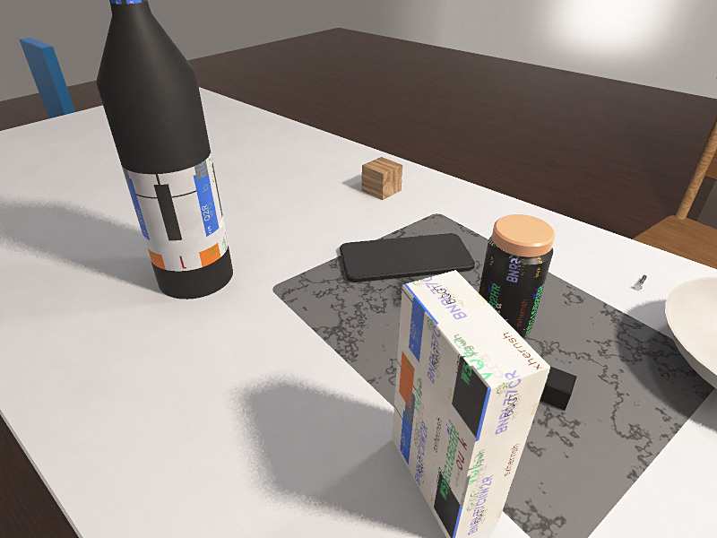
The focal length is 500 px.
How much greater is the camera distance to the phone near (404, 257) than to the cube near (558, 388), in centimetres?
Approximately 18.5 centimetres.
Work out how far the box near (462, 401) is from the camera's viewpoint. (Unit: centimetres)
Approximately 27.8 centimetres.
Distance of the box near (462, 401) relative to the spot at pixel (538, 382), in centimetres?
Approximately 4.2 centimetres.
